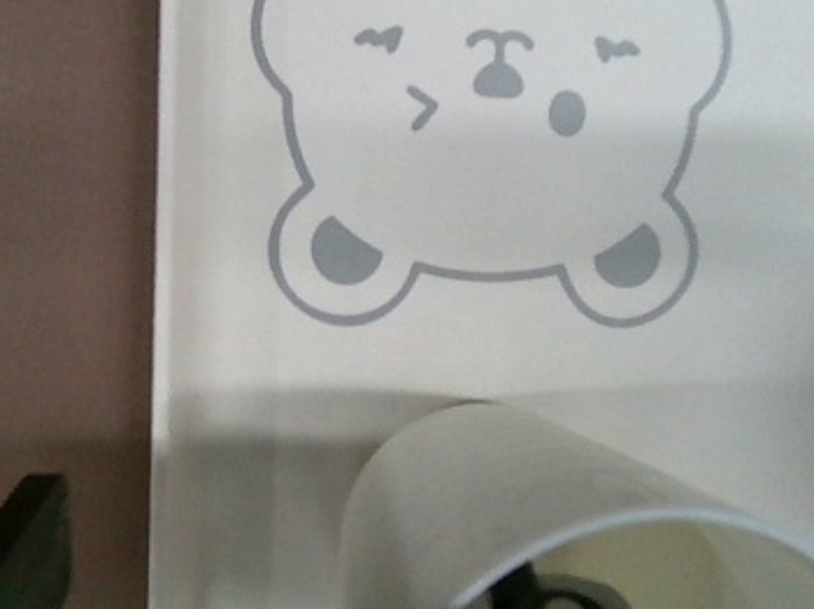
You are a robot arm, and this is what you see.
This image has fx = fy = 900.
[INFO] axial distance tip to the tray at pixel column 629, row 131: 37mm
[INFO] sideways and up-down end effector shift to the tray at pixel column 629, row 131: Right by 78mm, up by 75mm
